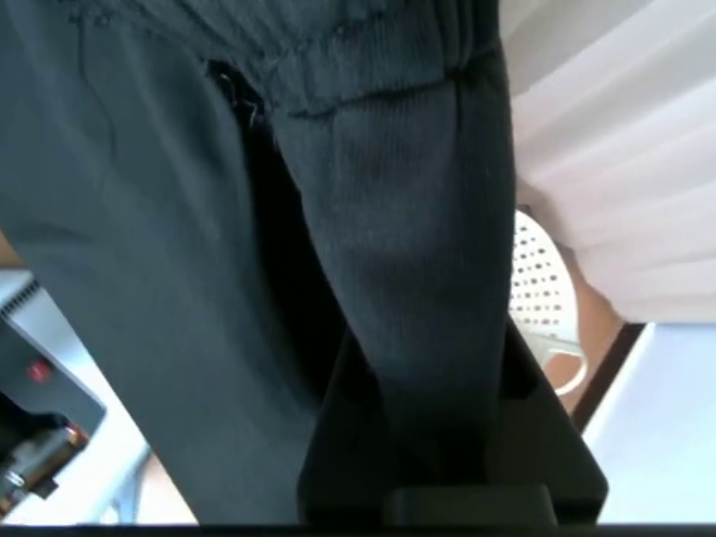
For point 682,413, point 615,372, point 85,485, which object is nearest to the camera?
point 85,485

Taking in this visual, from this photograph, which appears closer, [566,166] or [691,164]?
[691,164]

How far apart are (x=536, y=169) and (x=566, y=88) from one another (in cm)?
30.1

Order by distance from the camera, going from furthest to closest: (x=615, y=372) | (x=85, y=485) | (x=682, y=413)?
(x=615, y=372) > (x=682, y=413) > (x=85, y=485)

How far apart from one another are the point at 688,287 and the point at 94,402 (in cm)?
140.5

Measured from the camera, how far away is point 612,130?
3.318ft

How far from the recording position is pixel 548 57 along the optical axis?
982 millimetres

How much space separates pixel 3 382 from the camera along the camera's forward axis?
798 millimetres

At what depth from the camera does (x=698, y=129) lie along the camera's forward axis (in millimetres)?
871

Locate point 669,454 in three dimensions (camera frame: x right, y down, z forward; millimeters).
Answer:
(731, 437, 1088)

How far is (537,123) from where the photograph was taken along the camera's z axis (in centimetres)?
114.6

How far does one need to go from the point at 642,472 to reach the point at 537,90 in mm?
929

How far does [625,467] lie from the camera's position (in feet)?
3.783

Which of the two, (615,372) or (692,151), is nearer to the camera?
(692,151)

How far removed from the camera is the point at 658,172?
3.319ft

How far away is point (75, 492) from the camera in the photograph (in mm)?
799

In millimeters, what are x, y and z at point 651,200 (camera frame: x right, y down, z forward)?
(687, -159, 1090)

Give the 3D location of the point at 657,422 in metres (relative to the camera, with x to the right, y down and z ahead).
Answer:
(0.762, 0.393, 1.183)

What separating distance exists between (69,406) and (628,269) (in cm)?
138.6

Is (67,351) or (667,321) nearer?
(67,351)

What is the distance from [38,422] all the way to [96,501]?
0.164 metres

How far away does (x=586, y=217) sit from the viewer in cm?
129.8

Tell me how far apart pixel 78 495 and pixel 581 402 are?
1317 millimetres
